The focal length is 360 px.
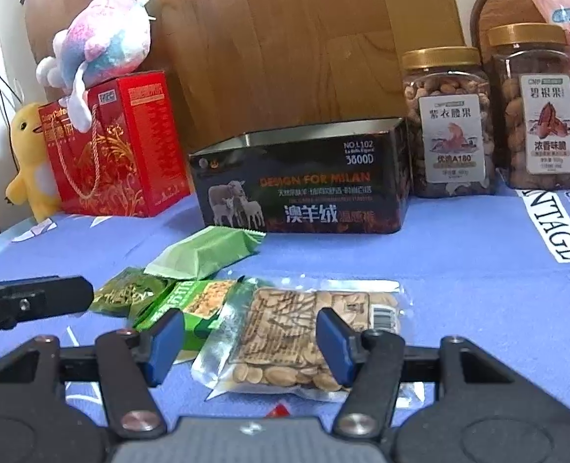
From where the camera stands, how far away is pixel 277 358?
174 millimetres

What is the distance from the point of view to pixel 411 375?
0.290ft

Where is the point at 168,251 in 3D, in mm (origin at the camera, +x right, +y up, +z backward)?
(-97, -17, -296)

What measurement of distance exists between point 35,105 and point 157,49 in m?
0.246

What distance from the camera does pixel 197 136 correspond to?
560mm

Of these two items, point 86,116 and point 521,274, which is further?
point 86,116

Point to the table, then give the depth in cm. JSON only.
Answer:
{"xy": [480, 267], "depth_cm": 22.5}

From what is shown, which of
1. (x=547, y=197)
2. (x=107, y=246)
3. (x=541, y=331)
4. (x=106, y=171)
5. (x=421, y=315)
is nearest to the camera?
(x=541, y=331)

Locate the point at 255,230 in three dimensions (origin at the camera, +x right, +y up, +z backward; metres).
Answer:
(-0.029, 0.001, -0.364)

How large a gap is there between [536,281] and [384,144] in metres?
0.157

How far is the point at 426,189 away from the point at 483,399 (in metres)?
0.339

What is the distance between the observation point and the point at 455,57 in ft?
1.029

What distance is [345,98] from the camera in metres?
0.462

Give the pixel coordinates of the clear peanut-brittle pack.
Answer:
[298,341]

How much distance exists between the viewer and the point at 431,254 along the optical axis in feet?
0.850

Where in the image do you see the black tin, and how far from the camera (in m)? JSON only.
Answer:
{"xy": [303, 181], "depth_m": 0.321}

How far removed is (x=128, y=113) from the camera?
1.415 ft

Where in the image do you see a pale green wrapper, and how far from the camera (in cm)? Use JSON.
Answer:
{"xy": [204, 252], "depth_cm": 28.2}

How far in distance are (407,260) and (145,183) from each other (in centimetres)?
36.1

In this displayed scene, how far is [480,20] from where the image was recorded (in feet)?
1.135

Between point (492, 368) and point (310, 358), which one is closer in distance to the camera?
point (492, 368)
